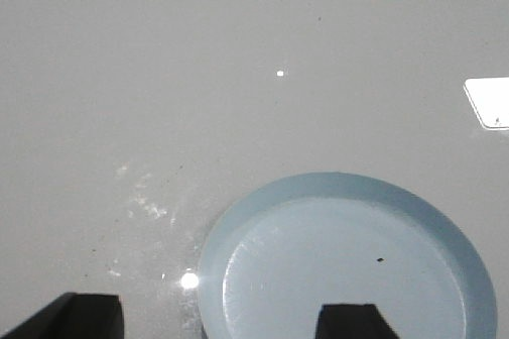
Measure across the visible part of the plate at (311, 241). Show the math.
True size ≈ 18.5 cm
Edges: (204, 328), (481, 261)
Size in pixels = sqrt((481 - 204)^2 + (328 - 261)^2) = 285 px
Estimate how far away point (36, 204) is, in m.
0.385
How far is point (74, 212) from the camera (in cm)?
37.9
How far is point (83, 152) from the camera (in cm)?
41.9
